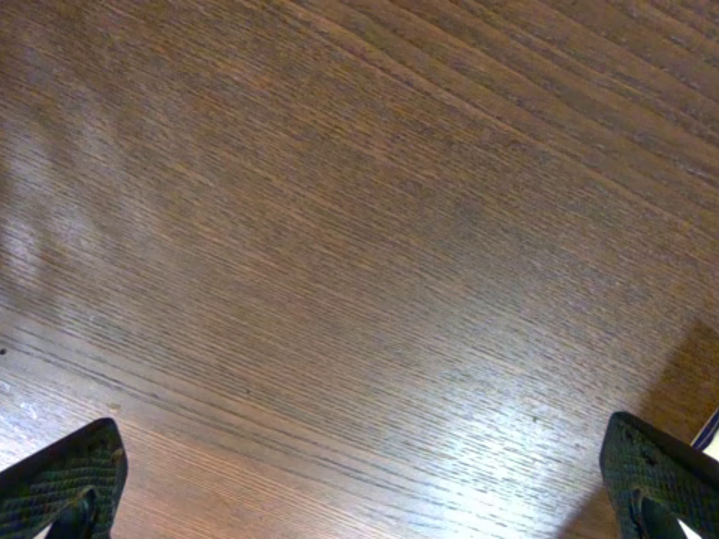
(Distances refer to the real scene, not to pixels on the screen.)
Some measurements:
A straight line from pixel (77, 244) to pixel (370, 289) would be 11.1cm long.
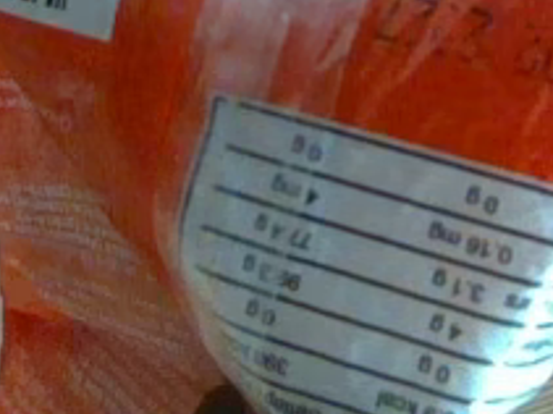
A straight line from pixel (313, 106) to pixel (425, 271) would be 1.6cm long.
